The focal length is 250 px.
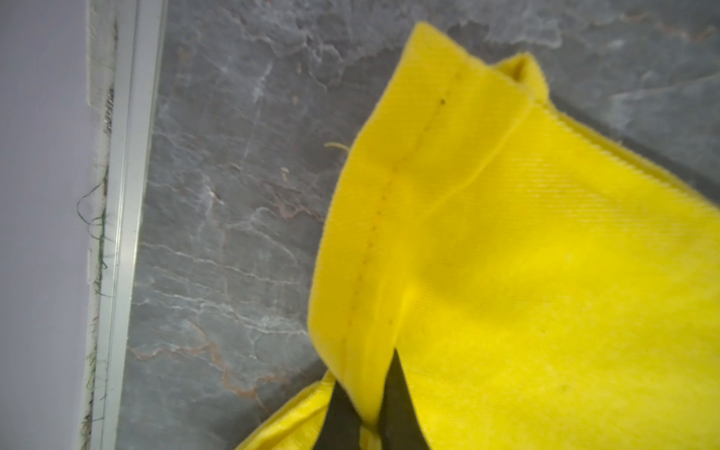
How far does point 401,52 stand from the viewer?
2.90 inches

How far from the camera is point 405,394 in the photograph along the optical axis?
7.2 cm

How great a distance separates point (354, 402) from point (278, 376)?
5.5 centimetres

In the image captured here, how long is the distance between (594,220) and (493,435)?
8.7 cm

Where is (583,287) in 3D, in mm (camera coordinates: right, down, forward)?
(72, 20, 82)

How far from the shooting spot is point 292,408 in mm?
107

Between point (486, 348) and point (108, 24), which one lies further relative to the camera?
point (108, 24)

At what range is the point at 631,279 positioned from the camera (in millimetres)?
80

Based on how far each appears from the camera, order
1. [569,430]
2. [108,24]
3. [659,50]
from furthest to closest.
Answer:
[108,24], [569,430], [659,50]

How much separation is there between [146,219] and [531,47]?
0.140 metres

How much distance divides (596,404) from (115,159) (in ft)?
0.822

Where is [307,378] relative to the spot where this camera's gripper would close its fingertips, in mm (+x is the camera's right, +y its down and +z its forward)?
(-24, 12, 13)

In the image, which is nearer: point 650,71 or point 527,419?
point 650,71

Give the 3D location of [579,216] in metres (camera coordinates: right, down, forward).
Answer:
(0.066, -0.001, 0.077)

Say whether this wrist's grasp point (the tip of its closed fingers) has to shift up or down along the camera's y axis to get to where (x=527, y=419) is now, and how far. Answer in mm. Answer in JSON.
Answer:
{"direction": "down", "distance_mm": 21}

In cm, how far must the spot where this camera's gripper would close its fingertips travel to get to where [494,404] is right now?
5.4

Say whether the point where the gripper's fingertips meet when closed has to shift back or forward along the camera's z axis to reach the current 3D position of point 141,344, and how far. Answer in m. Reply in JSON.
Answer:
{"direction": "forward", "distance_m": 0.018}

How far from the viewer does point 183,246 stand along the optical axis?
9.8 centimetres

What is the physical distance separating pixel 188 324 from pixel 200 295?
0.016 m

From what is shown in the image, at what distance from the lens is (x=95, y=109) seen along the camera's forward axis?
0.438 feet

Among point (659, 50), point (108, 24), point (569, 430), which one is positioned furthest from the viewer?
point (108, 24)

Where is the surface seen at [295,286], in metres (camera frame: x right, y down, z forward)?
(-0.026, 0.023, 0.097)

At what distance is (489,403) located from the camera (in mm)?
98

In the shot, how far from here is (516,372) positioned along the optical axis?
9.3 cm

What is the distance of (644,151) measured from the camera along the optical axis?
0.074 meters

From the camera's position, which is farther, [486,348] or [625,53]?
[486,348]
